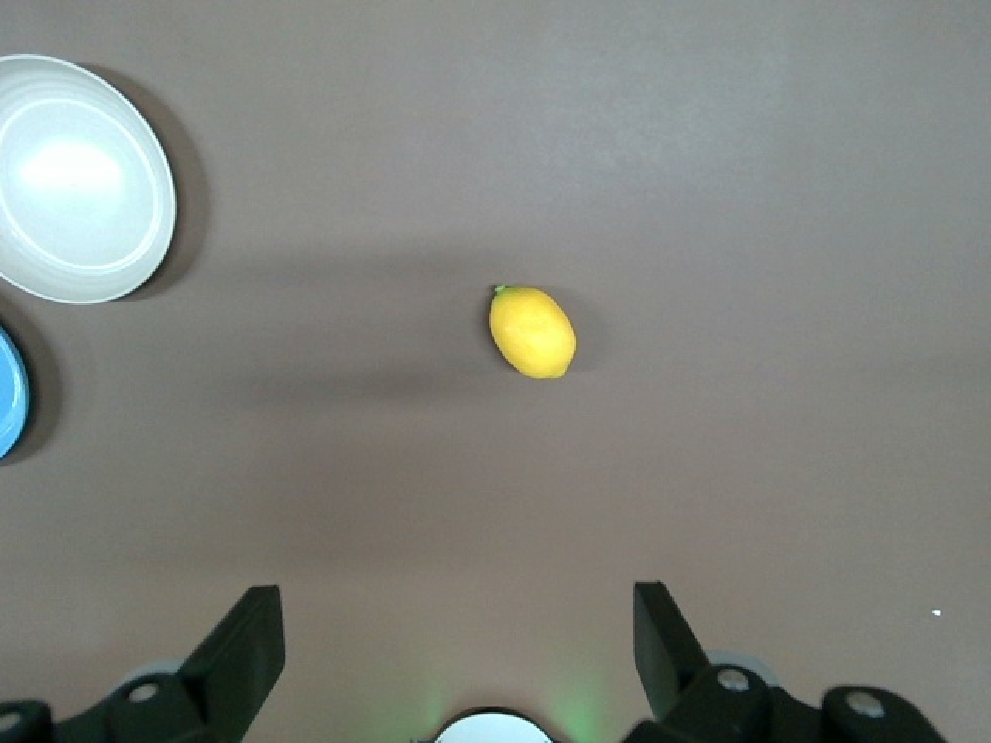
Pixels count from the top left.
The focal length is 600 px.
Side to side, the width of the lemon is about 7.1 centimetres.
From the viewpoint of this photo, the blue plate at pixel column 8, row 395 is 57.0 centimetres away.
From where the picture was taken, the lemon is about 48.3 centimetres away.
